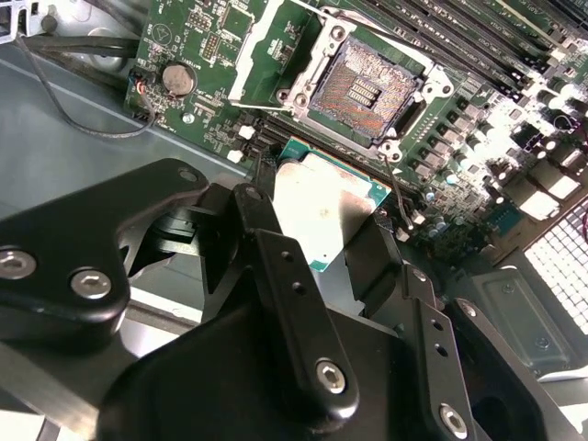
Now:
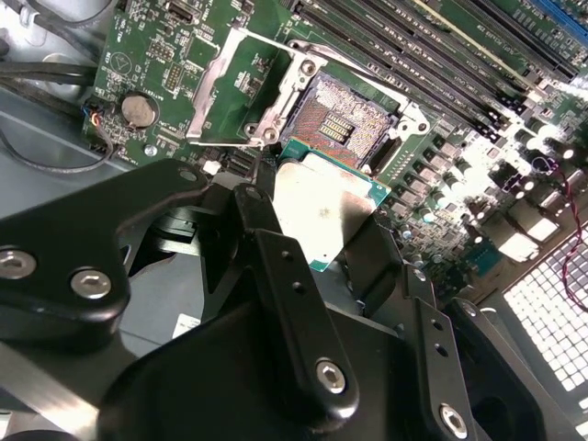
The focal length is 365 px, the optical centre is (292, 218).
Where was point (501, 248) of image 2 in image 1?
[522, 206]
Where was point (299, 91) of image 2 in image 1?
[329, 56]
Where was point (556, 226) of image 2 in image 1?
[577, 184]
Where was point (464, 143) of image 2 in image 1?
[487, 105]
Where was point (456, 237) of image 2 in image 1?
[477, 199]
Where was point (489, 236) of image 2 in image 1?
[510, 197]
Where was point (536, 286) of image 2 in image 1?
[556, 241]
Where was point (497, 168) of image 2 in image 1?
[519, 130]
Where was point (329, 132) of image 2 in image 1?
[357, 97]
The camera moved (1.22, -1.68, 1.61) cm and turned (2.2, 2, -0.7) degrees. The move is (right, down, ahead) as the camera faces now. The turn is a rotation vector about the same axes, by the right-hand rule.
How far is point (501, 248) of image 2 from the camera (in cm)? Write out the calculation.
Same point in image 1: (522, 206)
Lens distortion: small
With the camera's turn undone = (522, 206) rotated by (-2.2, -2, 0.7) degrees = (505, 223)
Shift in y = 223 − 248 = -25 px
Pixels from centre = 223 − 218 = 5 px
Depth = (focal length × move down − pixels from centre × move ahead) / shift = (365 × (-1.68) − 5 × 1.61) / (-25) = (-613.2 − 8.05) / (-25) = -621.25 / (-25) = 24.9 cm
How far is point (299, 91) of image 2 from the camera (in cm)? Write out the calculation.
Same point in image 1: (329, 56)
Lens distortion: small
With the camera's turn undone = (329, 56) rotated by (-2.2, -2, 0.7) degrees = (318, 73)
Shift in x = 318 − 299 = 19 px
Pixels from centre = 318 − 292 = 26 px
Depth = (focal length × move right − pixels from centre × move ahead) / shift = (365 × 1.22 − 26 × 1.61) / 19 = (445.3 − 41.86) / 19 = 403.44 / 19 = 21.2 cm
